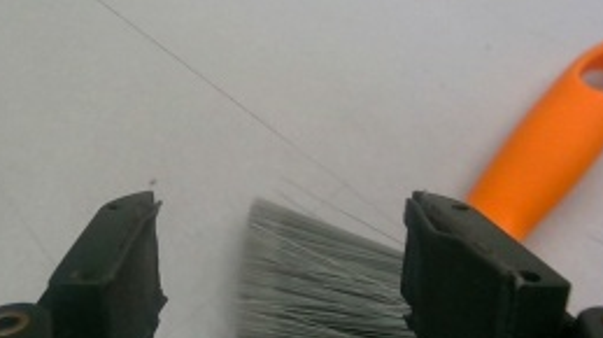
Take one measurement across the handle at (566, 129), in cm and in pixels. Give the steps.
True size ~ 2.6 cm
Opposite edges: (535, 104), (597, 154)
Size in the image = sqrt((597 - 535)**2 + (154 - 104)**2) = 80 px
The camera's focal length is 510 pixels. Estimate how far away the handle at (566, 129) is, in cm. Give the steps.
Distance from the camera = focal length * true size / size in the image = 510 * 2.6 / 80 = 16.6 cm
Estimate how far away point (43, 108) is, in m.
0.217
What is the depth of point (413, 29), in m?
0.216
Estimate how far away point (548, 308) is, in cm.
6.7
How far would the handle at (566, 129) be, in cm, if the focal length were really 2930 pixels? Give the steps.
Distance from the camera = focal length * true size / size in the image = 2930 * 2.6 / 80 = 95.2 cm
